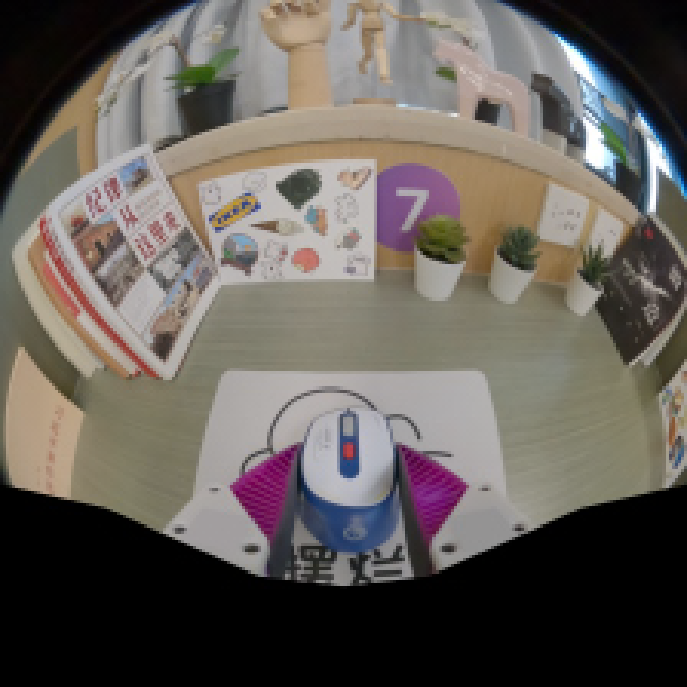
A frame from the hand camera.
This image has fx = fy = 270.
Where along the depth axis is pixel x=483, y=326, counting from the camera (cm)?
27.6 cm

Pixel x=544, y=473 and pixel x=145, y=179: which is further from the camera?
pixel x=145, y=179

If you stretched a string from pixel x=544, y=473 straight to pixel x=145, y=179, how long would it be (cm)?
51.1 cm

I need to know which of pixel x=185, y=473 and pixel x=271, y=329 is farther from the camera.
pixel x=271, y=329

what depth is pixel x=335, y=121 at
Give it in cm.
19.9 cm

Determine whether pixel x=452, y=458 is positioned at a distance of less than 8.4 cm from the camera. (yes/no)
no

